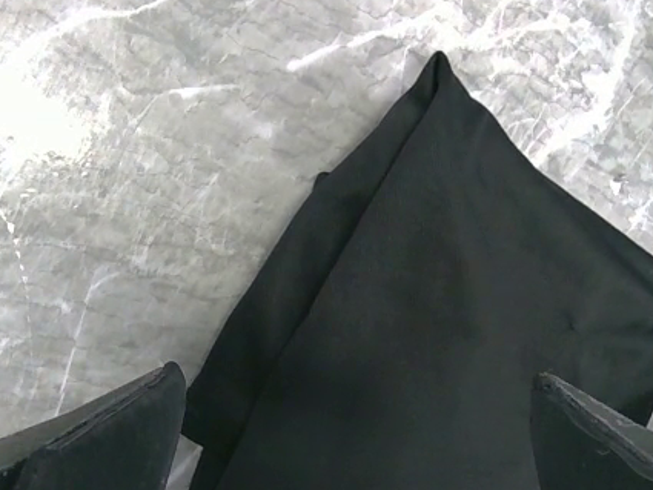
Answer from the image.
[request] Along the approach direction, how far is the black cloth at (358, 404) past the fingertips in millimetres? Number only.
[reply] 58
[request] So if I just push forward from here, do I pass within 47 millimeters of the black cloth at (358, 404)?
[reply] No
